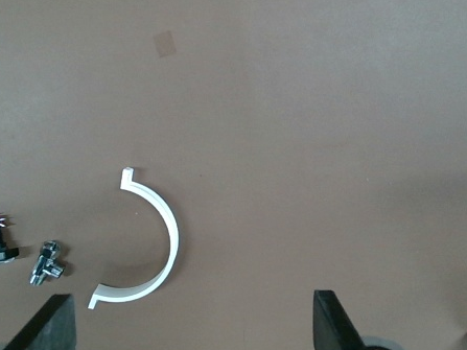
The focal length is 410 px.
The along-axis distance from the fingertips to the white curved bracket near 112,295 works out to 35.9 cm.
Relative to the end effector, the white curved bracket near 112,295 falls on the left.
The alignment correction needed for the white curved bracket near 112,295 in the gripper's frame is 13.6 cm left and 16.5 cm down.
